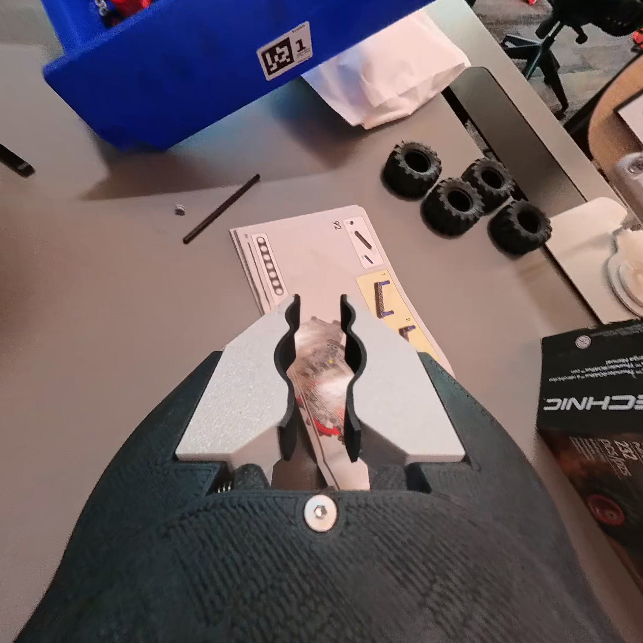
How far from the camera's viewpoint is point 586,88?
1984mm

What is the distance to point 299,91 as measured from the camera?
1.000ft

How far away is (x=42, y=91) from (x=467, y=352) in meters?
0.435

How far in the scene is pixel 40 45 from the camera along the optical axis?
0.818ft

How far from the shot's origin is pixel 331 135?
0.295 meters

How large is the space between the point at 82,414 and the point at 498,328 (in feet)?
1.110

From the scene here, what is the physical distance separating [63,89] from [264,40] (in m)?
0.126

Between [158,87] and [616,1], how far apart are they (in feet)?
7.526

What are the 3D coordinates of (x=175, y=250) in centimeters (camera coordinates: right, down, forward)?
(-11.7, -5.7, 21.9)

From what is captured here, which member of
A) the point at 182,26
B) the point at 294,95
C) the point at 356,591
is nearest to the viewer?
the point at 356,591

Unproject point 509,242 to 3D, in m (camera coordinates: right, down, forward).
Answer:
(0.197, -0.082, 0.288)

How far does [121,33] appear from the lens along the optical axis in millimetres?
150

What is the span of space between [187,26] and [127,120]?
78 millimetres

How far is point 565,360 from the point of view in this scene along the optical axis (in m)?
0.242

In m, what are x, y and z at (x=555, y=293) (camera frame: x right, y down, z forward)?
(0.252, -0.031, 0.295)

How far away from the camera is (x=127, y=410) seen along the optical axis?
17.9cm

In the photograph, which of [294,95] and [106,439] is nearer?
[106,439]

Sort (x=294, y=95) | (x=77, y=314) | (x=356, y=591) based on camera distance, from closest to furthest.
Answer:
(x=356, y=591) → (x=77, y=314) → (x=294, y=95)

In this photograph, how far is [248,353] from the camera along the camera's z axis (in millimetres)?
92

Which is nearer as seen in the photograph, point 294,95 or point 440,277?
point 440,277

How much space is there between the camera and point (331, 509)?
5.1 centimetres

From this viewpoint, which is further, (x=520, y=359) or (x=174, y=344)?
(x=520, y=359)

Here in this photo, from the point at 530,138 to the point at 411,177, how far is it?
0.800 feet
